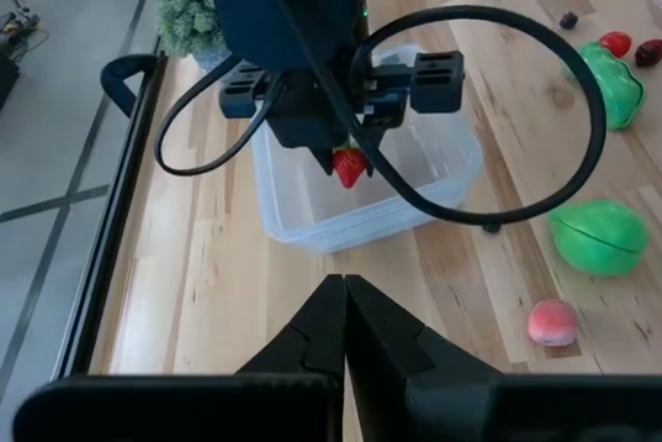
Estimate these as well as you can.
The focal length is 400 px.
If a detector's box slid from the strawberry @ 348,156 onto the small dark berry @ 570,20 by mistake, did it slide left or right?

Right

Turning the picture 90 degrees anticlockwise into portrait, which half would hold the green ball @ 599,232, the bottom or top?

Top

First claim: the green ball @ 599,232 is not nearer the camera than the small dark berry @ 570,20. Second claim: the small dark berry @ 570,20 is not nearer the camera than the green ball @ 599,232. Which is accurate, the second claim or the first claim?

The second claim

Suppose the green ball @ 599,232 were carried across to the other side of the gripper. Would the gripper then be to the left of it, as the camera sees it?

No

If the small dark berry @ 570,20 were put where the green ball @ 599,232 is and the green ball @ 599,232 where the small dark berry @ 570,20 is, would the green ball @ 599,232 be moving away from the camera?

Yes

If a zoomed-in crop is centered on the small dark berry @ 570,20 and I want it on the strawberry @ 348,156 instead, which way do I slide the crop, right or left?

Left

